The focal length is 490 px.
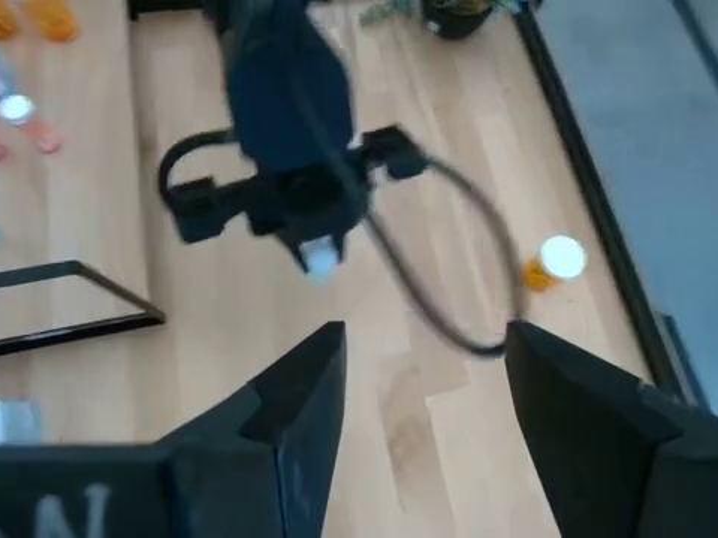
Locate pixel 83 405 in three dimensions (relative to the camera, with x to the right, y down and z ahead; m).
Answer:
(-0.264, 0.131, 0.467)

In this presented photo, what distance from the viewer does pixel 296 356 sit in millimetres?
86

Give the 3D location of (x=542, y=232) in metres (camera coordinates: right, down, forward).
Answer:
(0.214, -0.043, 0.553)

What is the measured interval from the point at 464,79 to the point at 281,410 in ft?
2.052

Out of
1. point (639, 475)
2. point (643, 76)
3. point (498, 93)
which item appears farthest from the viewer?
point (643, 76)

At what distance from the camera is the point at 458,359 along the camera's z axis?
501 mm

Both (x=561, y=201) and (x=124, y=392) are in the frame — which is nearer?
(x=124, y=392)

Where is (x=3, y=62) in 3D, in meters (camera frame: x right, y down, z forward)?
(-0.378, -0.221, 0.517)

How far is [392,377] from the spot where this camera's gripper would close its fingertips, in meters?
0.394

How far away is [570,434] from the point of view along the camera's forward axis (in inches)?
3.00

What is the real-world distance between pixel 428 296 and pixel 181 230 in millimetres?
281

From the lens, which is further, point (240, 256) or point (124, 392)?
point (240, 256)

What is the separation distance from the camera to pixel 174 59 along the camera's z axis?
1.967 ft

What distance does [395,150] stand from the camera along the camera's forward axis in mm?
345

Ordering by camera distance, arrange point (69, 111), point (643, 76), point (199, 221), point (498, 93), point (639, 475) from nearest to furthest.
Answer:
point (639, 475) → point (199, 221) → point (69, 111) → point (498, 93) → point (643, 76)

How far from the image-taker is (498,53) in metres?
0.632

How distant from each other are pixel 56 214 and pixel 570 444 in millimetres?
529

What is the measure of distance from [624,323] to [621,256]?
0.077 m

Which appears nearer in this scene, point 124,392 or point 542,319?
point 124,392

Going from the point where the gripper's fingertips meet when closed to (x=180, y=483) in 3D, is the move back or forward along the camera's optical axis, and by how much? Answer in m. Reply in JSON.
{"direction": "back", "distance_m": 0.068}

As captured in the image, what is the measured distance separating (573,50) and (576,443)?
2.071m

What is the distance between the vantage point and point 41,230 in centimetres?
47.4

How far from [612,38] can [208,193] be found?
6.693 ft

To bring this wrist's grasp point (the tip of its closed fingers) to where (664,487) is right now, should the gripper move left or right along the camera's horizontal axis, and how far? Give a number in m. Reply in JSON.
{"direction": "right", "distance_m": 0.022}

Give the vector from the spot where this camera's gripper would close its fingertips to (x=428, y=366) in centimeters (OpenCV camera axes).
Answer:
(5.8, 8.4, 38.8)

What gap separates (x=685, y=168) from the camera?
1.650 metres

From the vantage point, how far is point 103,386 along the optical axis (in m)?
0.474
